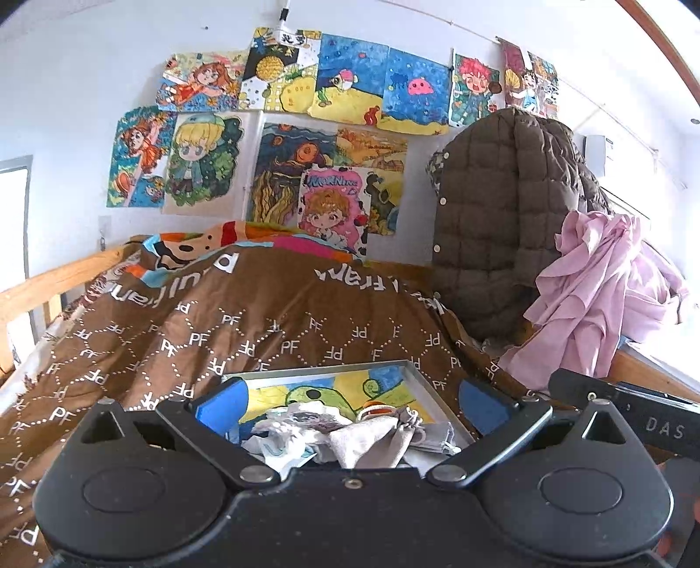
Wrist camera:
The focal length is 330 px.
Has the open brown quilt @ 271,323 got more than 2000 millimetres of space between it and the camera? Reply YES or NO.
NO
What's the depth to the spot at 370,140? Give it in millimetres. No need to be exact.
From where the picture was taken, the spot at 370,140 is about 1040 millimetres away.
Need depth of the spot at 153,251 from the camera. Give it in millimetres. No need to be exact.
In camera coordinates, the spot at 153,251 has a depth of 809 millimetres.
